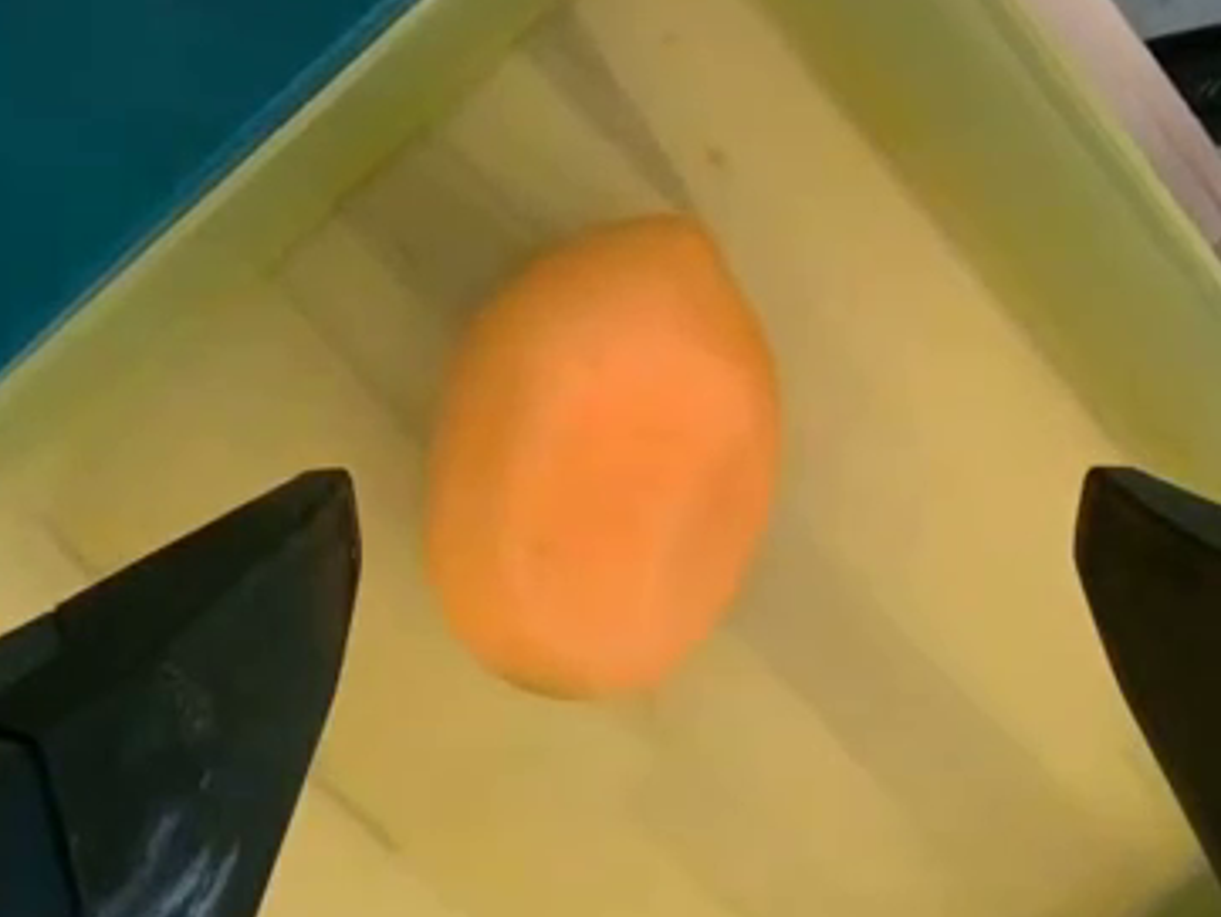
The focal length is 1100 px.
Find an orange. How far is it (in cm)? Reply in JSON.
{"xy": [600, 455], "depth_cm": 15.2}
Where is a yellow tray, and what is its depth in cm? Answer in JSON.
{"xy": [1029, 228], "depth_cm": 19.6}
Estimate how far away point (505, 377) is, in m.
0.157
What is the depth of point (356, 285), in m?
0.204
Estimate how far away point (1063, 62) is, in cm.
14.8
